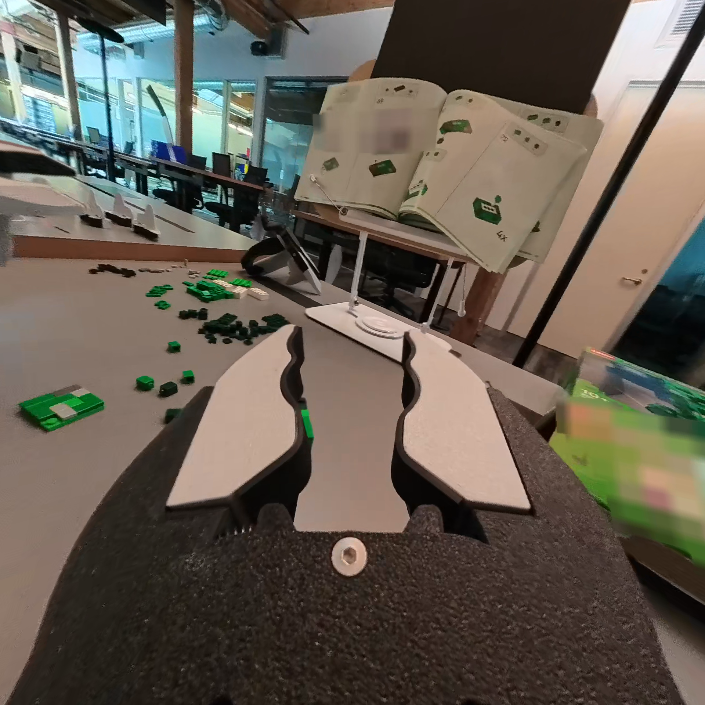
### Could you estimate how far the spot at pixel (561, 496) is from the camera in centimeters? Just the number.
6

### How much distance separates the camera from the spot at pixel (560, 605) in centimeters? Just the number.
4

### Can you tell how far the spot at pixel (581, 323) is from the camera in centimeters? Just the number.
309

